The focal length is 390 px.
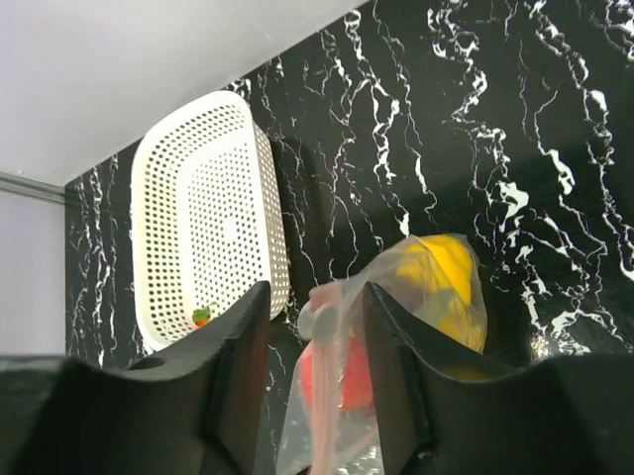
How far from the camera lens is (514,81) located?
0.448 m

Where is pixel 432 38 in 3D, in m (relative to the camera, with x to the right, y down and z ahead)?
(0.146, -0.268, 0.506)

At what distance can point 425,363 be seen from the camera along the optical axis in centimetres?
7.5

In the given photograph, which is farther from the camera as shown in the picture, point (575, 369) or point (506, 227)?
point (506, 227)

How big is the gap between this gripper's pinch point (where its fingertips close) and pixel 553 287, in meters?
0.346

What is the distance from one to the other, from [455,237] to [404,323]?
37.2cm

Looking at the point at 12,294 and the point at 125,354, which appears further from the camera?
the point at 12,294

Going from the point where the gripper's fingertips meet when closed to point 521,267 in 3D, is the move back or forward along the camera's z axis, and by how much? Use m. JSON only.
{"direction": "forward", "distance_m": 0.263}

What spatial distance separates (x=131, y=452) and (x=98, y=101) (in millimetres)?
754

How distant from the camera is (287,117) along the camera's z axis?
598 millimetres

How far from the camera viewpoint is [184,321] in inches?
23.45

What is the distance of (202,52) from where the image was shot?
0.604m

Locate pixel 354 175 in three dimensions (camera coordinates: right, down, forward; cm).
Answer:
(4.5, -9.0, 52.6)

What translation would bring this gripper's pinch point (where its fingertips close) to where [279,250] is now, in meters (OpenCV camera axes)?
(-0.053, -0.007, 0.370)

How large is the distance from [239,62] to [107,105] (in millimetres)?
247

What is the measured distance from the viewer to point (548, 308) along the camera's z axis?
395 millimetres

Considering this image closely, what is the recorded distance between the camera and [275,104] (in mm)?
613

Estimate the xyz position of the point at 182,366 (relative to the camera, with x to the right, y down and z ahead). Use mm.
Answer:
(-26, 23, 72)

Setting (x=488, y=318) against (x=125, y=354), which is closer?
(x=488, y=318)

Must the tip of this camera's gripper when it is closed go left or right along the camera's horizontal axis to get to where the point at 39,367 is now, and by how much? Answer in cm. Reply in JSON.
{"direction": "left", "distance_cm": 2.3}

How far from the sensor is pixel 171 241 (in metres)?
0.633

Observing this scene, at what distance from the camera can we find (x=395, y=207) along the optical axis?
19.33 inches

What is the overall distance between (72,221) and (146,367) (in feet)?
2.989

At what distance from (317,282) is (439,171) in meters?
0.211

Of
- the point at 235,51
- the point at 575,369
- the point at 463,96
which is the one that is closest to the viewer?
the point at 575,369

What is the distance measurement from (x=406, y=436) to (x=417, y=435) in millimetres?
11

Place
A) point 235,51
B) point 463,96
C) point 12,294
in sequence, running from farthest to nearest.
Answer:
point 12,294 > point 235,51 > point 463,96
